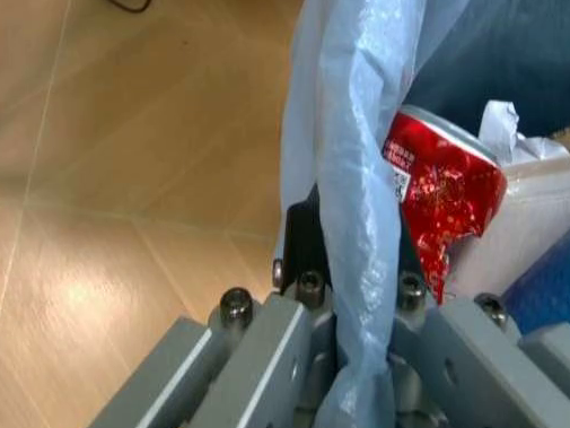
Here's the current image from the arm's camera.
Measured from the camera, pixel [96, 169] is 0.801 m away.
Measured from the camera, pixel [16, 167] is 0.764 m away.
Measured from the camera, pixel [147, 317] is 0.776 m away.
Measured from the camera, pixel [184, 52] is 0.900 m away.
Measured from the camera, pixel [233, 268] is 0.840 m away.
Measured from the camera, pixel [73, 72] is 0.823 m away.
